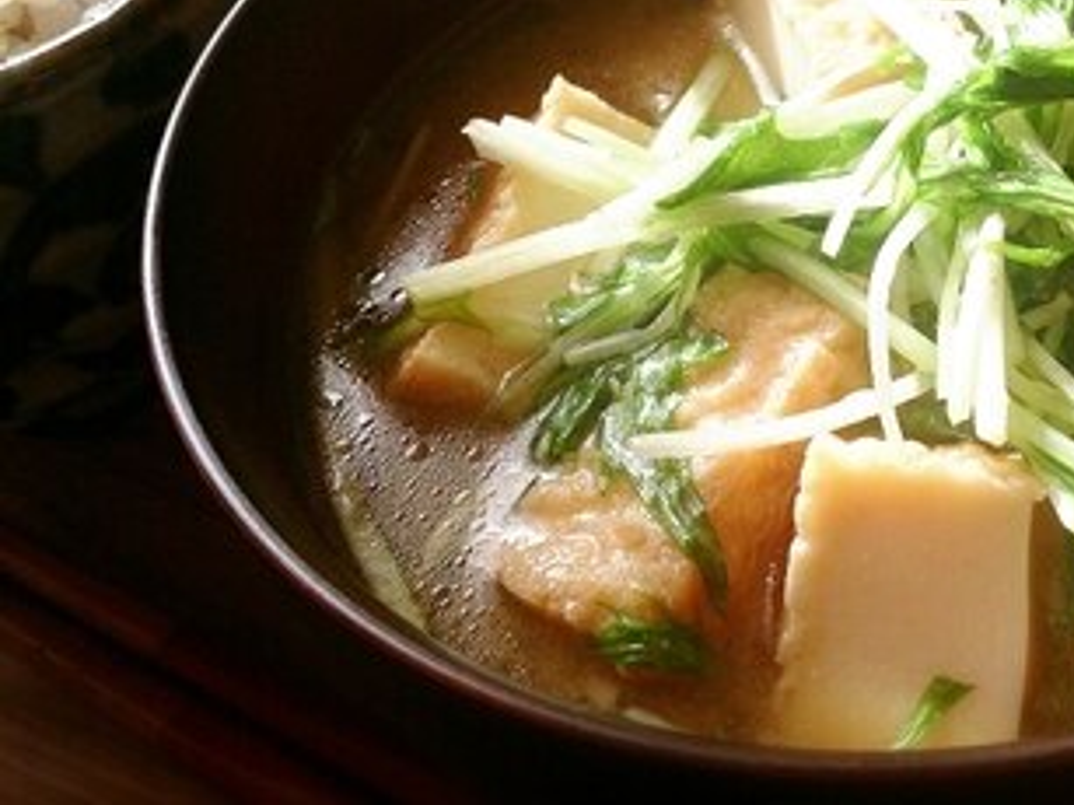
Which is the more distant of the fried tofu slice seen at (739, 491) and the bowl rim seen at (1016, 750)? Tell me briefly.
The fried tofu slice is the more distant one.

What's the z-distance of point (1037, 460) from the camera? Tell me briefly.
Estimated at 25.4 cm.

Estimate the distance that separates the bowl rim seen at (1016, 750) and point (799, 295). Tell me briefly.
The distance is about 6.2 cm.

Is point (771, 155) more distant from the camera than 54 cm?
no

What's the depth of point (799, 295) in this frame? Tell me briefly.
Roughly 27.0 cm.

